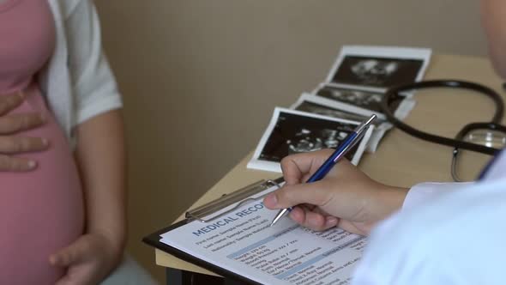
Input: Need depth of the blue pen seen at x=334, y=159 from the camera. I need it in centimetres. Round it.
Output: 93 cm
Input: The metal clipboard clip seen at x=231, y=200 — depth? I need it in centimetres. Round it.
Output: 96 cm
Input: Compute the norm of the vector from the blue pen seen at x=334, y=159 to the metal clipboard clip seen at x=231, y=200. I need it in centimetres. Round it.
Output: 10 cm
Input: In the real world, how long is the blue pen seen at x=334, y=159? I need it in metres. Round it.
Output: 0.13 m
